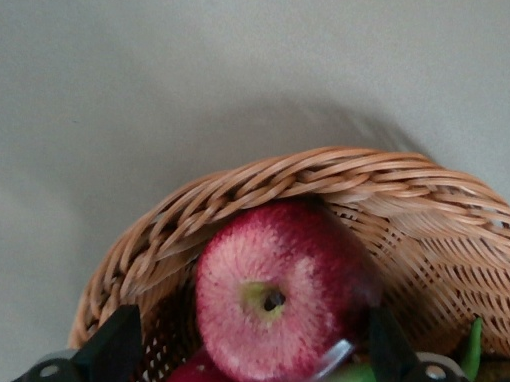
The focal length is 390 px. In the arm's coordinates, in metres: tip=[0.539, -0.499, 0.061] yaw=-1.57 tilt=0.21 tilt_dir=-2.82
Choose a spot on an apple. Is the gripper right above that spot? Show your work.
Apple: pixel (288, 283)
Going straight down, the gripper lands at: (254, 328)
Offset right in the image ~ 0.013 m
Offset up in the image ~ 0.034 m
Image right, in the arm's axes = (cos(yaw), sin(yaw)) = (cos(-1.57), sin(-1.57)) = (0.001, -1.000)
Image up, in the arm's axes = (-sin(yaw), cos(yaw)) = (1.000, 0.001)
Move = offset right * image right + offset up * image up = 0.013 * (0.001, -1.000) + 0.034 * (1.000, 0.001) = (0.034, -0.013) m
New position = tip + move = (0.539, -0.499) + (0.034, -0.013) = (0.573, -0.512) m
Distance to move = sqrt(0.034**2 + (-0.013)**2) = 0.036 m
Lined up (within 0.02 m)? 0.036 >= 0.02, so no
